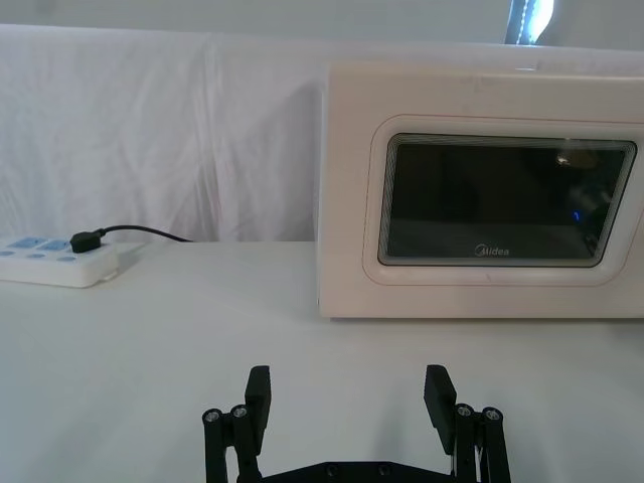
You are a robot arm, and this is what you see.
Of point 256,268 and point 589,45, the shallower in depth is point 256,268.
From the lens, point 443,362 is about 0.37 m away.
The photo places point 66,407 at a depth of 0.30 m.
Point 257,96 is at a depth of 0.61 m.
